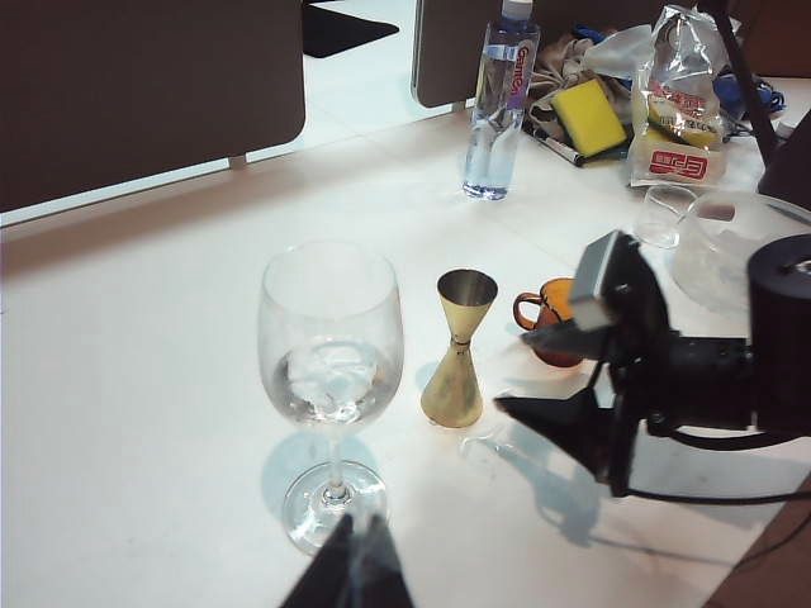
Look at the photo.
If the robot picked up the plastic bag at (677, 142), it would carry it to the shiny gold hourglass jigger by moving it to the left in the frame.
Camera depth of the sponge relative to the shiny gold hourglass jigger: farther.
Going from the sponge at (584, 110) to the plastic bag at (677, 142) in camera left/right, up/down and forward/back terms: 11.0 cm right, 6.2 cm down and 5.6 cm back.
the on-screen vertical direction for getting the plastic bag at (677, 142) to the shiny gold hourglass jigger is down
